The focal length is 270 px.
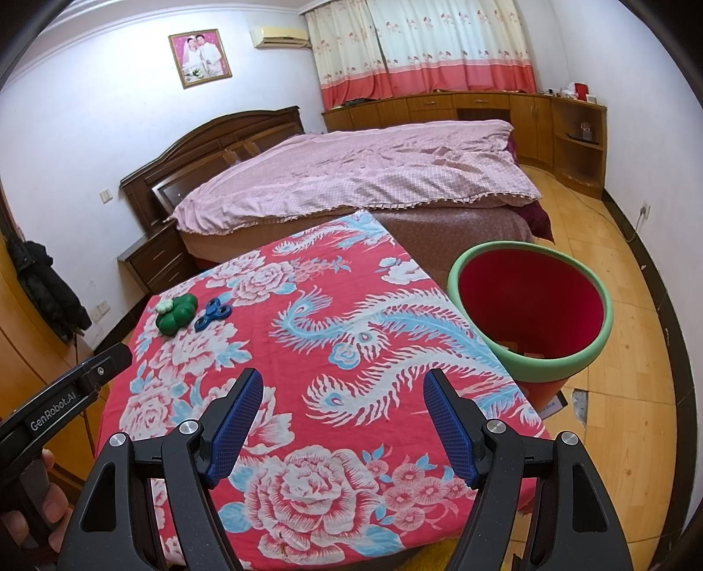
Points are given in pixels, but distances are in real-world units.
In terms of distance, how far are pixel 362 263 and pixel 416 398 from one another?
23.5cm

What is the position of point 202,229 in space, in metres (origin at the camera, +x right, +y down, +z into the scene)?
(-0.812, -0.407, 1.351)

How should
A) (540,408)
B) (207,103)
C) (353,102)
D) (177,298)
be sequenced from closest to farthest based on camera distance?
1. (540,408)
2. (177,298)
3. (207,103)
4. (353,102)

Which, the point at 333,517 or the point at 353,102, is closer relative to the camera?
the point at 333,517

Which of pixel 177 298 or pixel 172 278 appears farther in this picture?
pixel 172 278

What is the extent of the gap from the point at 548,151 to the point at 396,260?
2.61m

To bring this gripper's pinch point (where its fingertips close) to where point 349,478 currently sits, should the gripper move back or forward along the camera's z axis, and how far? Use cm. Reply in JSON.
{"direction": "forward", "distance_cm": 5.5}

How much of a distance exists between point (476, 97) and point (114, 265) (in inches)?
139.77

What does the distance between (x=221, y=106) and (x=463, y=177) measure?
7.751ft

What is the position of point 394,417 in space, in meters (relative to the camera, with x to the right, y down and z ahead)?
(0.042, 0.100, 0.216)

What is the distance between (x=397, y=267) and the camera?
37.7 centimetres

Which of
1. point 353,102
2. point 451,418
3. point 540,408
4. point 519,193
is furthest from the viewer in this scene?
point 353,102

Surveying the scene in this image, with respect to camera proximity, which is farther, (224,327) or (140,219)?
(140,219)

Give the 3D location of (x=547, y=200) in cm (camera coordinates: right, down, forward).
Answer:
(147.0, -72.8, 147.4)

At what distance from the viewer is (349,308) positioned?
338 millimetres

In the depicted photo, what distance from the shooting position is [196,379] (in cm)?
31.1

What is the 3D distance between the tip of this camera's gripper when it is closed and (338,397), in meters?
0.13

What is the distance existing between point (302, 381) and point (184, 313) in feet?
0.90

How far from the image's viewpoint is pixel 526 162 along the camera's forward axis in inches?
79.78

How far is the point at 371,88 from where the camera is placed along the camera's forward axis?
2520 mm

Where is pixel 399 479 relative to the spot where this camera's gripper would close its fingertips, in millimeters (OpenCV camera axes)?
(40, 100, 44)

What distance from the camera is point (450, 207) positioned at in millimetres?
687

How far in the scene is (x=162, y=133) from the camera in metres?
1.48

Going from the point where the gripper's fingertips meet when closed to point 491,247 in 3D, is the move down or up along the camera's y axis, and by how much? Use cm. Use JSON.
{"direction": "up", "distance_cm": 12.1}

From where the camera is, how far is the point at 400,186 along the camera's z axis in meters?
0.78

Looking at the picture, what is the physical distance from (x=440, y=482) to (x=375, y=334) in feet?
0.56

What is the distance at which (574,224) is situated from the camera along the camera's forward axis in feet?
4.00
